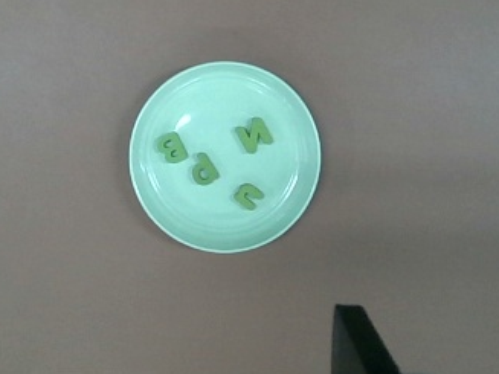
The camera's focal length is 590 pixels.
Looking at the picture, what's the actual width of the green plate located at <226, 139>?
a. 102 millimeters b. 52 millimeters c. 388 millimeters d. 199 millimeters
d. 199 millimeters
